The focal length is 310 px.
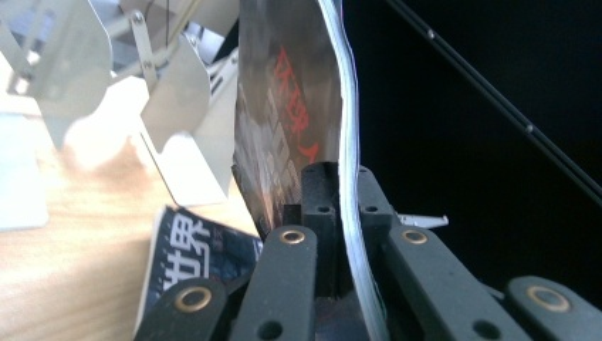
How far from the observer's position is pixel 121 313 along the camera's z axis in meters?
0.268

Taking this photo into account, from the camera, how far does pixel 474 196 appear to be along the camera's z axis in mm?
1135

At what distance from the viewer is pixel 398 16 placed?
1.251 meters

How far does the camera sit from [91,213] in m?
0.306

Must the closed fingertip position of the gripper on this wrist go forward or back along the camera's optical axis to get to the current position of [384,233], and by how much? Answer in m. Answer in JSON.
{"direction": "back", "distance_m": 0.035}

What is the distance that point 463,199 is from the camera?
1.157 metres

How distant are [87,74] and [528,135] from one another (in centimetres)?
122.5

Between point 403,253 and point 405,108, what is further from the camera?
point 405,108

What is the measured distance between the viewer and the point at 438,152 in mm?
1200

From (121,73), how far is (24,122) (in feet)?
0.355

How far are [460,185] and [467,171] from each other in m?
0.059

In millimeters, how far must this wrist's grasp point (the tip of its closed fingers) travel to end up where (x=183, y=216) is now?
243

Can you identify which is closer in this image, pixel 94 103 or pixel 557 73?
pixel 94 103

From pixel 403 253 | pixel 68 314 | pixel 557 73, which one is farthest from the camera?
pixel 557 73

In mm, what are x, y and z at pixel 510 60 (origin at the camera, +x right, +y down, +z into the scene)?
(715, -378, 1046)

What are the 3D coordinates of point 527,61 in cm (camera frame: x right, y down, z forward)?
(75.3, -36.3, 101.9)

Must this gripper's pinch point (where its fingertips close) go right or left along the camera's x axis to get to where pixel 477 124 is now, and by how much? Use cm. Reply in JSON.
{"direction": "right", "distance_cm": 63.3}

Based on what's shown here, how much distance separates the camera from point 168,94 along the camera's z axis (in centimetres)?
38.3

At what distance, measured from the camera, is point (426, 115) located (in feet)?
3.995

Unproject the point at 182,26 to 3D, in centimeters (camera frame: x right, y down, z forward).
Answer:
(-63.3, -76.6, 162.5)

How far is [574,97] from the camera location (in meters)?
0.959

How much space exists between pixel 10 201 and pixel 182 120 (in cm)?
17.3

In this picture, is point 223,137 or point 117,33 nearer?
point 117,33

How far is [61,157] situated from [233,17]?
163.7 centimetres

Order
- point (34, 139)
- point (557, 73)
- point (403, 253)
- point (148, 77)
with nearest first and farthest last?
point (403, 253), point (34, 139), point (148, 77), point (557, 73)

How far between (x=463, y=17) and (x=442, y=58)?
0.152 meters

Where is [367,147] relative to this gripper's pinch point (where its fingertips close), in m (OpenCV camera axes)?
(0.280, -0.112, 1.253)
